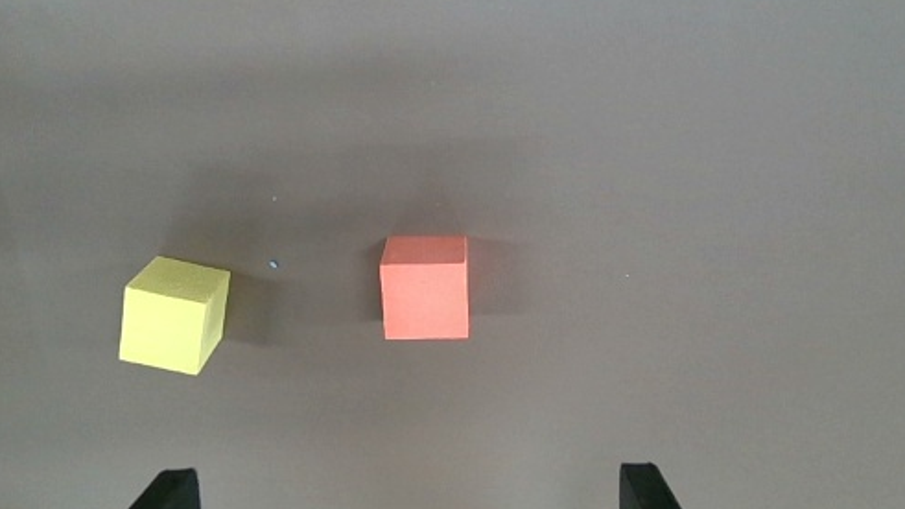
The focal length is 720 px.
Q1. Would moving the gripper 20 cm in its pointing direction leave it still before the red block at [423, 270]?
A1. yes

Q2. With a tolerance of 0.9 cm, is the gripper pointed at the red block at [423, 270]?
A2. no

